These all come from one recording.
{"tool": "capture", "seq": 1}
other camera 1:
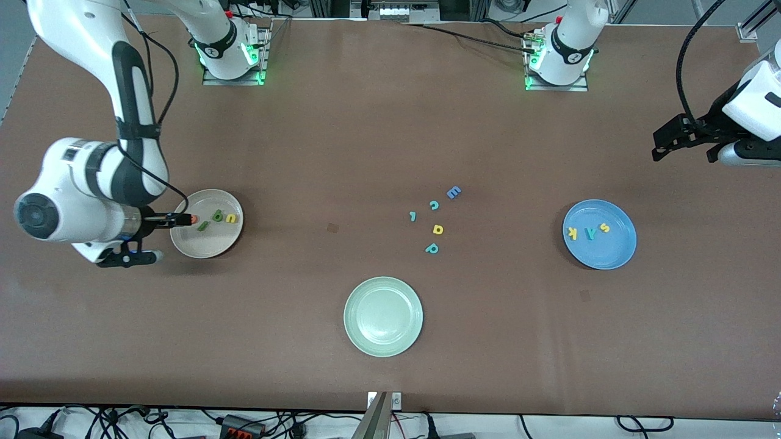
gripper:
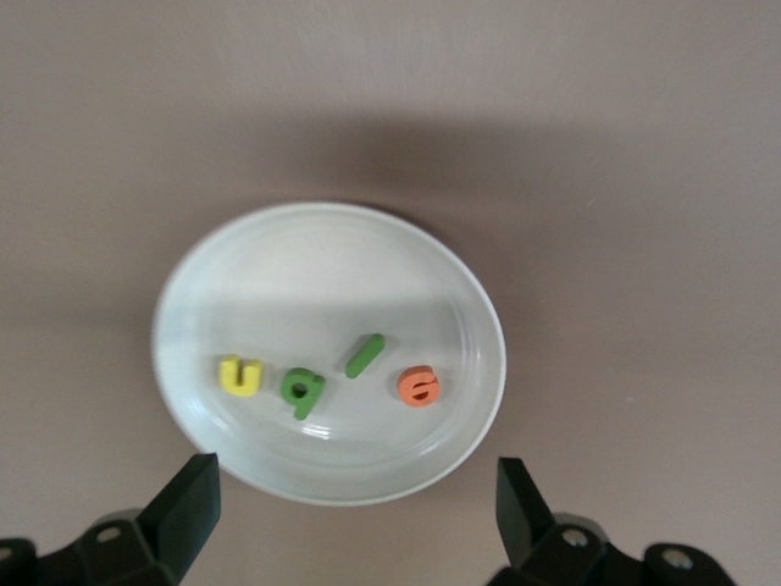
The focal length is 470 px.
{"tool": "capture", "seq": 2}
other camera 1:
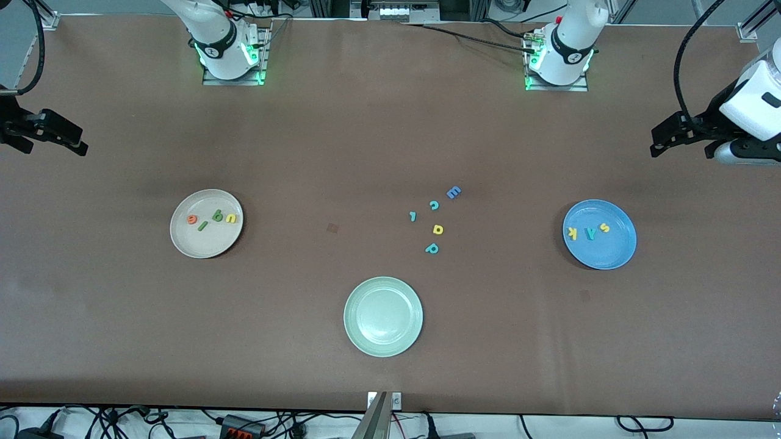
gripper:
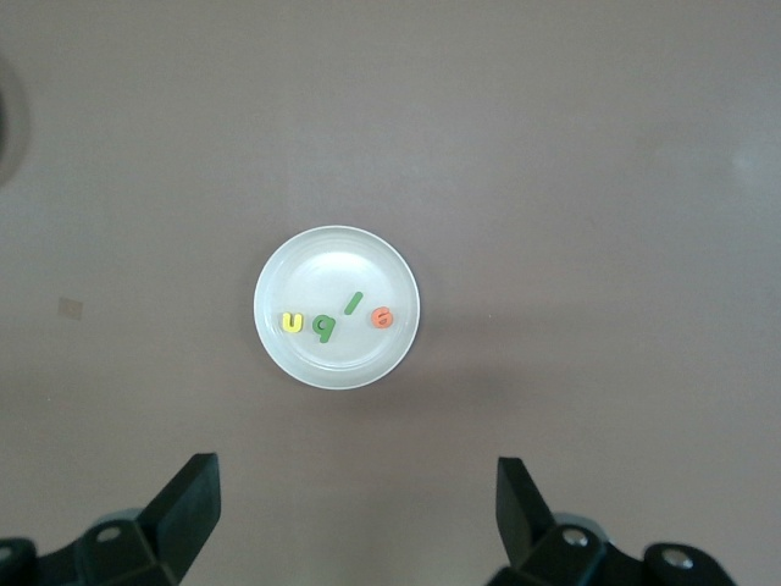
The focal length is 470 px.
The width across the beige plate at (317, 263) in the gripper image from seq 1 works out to 201 mm.
